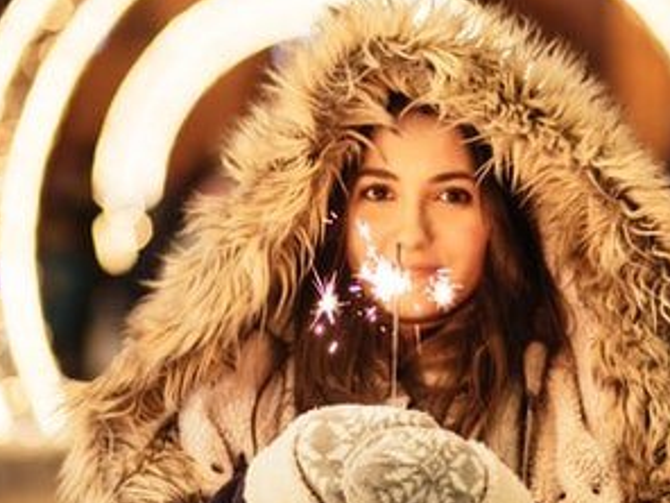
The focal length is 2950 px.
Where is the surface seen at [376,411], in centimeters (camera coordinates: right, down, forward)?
(5, 19, 346)

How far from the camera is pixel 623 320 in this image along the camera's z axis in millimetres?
3932

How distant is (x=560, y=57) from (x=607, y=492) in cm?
61

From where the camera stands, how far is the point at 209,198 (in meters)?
4.13

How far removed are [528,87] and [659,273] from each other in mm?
304

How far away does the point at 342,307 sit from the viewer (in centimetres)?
400

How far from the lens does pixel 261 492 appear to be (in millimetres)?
3581

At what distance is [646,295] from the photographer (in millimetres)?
3923

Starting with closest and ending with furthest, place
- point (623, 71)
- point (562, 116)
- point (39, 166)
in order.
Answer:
point (562, 116), point (39, 166), point (623, 71)

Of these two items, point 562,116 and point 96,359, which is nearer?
point 562,116

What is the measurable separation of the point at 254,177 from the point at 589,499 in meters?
0.63

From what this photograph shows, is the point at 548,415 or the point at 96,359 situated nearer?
the point at 548,415

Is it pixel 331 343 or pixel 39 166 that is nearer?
pixel 331 343

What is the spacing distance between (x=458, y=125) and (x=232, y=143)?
1.14 ft

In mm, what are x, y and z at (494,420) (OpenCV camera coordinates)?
(214, 226, 3953)

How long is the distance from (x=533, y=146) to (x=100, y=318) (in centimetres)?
2568

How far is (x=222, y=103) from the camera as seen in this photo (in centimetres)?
2025

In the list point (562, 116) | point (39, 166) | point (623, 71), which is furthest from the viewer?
point (623, 71)

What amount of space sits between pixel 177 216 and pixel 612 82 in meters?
8.31

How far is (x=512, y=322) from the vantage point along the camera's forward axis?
4012mm

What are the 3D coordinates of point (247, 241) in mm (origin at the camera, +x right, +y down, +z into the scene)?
(-117, -14, 3962)

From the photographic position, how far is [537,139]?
3912mm

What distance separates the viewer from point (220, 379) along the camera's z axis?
156 inches
